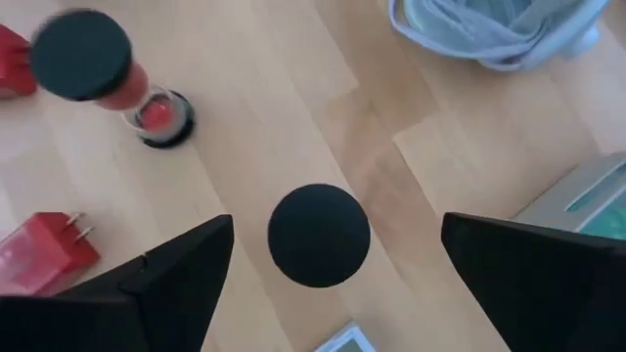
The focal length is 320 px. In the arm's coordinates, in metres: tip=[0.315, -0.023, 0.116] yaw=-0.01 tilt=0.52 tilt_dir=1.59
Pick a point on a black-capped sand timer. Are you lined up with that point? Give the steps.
Black-capped sand timer: at (320, 235)
Where the gripper would land: (336, 228)
Error right in the picture: about -0.007 m
Error up in the picture: about -0.003 m
Picture right, in the arm's axes = (cos(yaw), sin(yaw)) = (cos(-0.01), sin(-0.01)) = (1.000, -0.010)
Picture up, in the arm's axes = (-sin(yaw), cos(yaw)) = (0.010, 1.000)
Move = error right * picture right + error up * picture up = -0.007 * (1.000, -0.010) + (-0.003) * (0.010, 1.000) = (-0.007, -0.003) m
Goal = tip + move = (0.315, -0.023) + (-0.007, -0.003) = (0.308, -0.026) m
Distance to move = sqrt((-0.007)^2 + (-0.003)^2) = 0.008 m
Lined up (within 0.02 m)? 0.008 < 0.02, so yes
